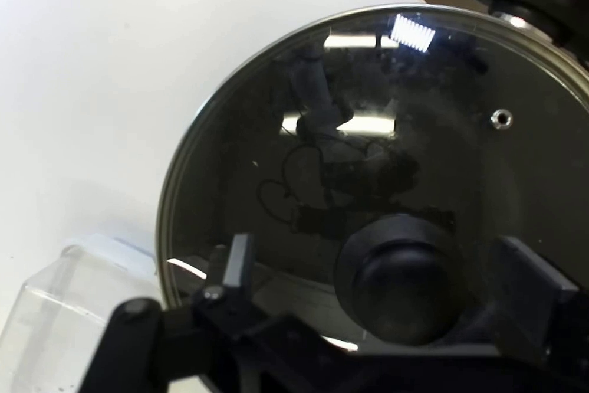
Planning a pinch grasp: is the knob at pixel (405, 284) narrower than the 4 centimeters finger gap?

no

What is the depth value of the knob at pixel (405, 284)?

0.175 meters

